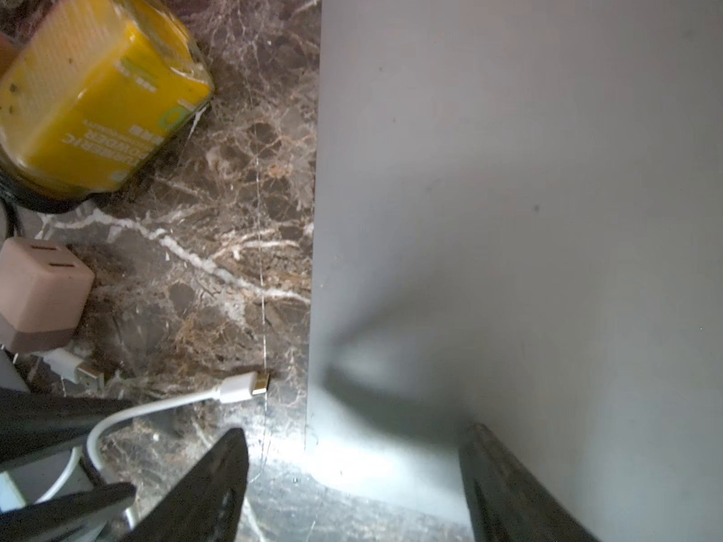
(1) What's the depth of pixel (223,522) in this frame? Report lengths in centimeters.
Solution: 8.0 centimeters.
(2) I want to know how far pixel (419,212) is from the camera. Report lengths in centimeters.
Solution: 10.8 centimeters.
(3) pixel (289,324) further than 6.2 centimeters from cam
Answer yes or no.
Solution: Yes.
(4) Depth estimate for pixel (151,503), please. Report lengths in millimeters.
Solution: 160 millimeters.
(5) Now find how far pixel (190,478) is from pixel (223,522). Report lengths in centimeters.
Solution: 2.0 centimeters.
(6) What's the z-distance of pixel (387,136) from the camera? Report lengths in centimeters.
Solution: 11.1 centimeters.
